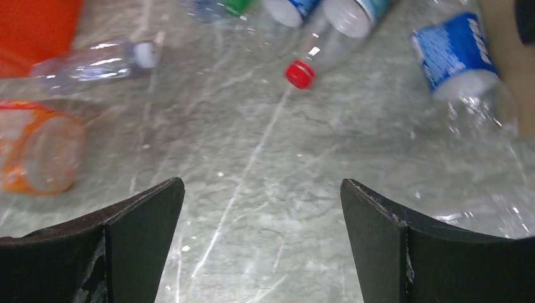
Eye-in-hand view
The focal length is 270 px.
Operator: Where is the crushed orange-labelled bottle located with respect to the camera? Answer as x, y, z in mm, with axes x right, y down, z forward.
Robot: -267, -20, 313
